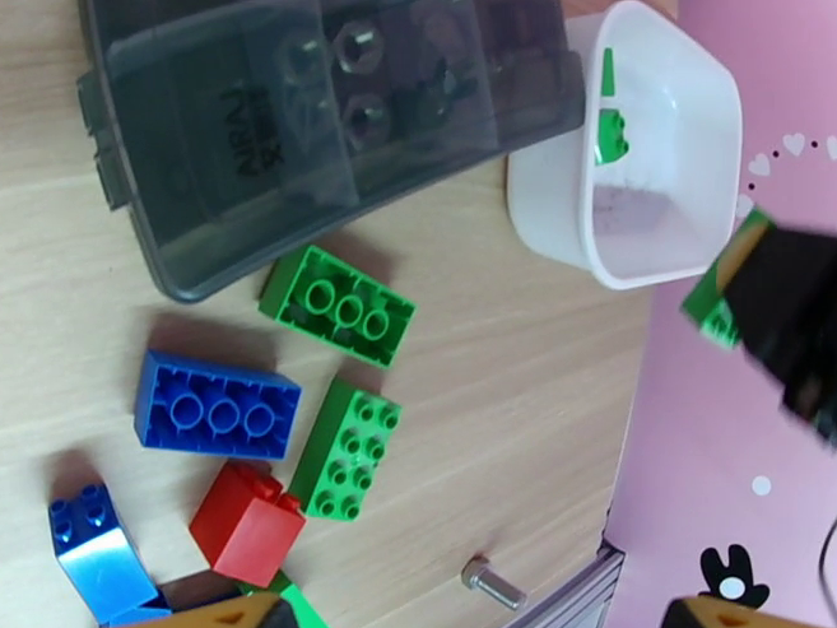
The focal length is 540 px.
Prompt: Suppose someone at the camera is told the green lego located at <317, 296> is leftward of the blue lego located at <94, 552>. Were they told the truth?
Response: no

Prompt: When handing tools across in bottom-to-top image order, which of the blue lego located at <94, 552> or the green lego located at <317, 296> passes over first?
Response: the blue lego

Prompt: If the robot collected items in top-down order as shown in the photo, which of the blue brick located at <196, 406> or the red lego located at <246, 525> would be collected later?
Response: the red lego

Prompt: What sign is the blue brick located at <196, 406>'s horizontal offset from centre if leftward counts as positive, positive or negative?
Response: positive

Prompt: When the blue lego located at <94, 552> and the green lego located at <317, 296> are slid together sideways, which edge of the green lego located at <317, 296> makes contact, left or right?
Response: left

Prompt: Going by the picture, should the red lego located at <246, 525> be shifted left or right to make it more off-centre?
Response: left

